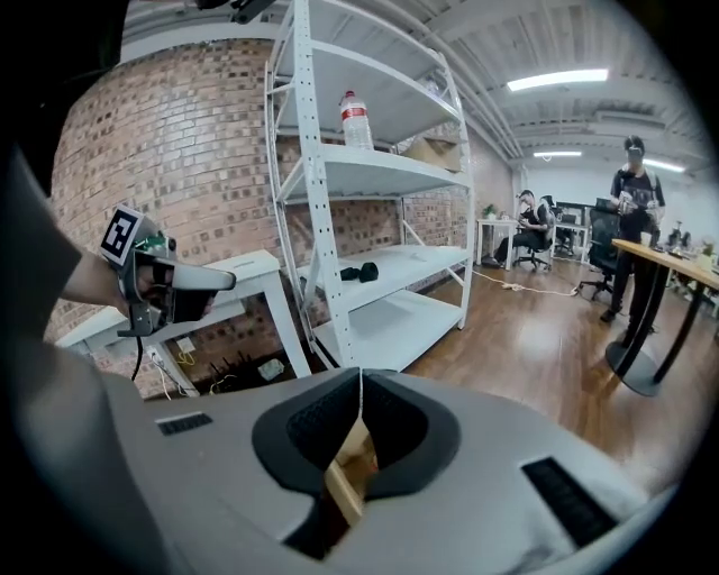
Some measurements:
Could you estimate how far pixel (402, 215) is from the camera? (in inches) 52.6 in from the camera.
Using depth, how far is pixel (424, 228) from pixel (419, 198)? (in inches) Looks like 11.8 in.
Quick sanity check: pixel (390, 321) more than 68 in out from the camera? Nope.
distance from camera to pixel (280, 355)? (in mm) 1035 mm from the camera.
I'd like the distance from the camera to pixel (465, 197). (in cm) Estimated at 201.3 cm.
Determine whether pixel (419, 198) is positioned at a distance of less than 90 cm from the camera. Nope.
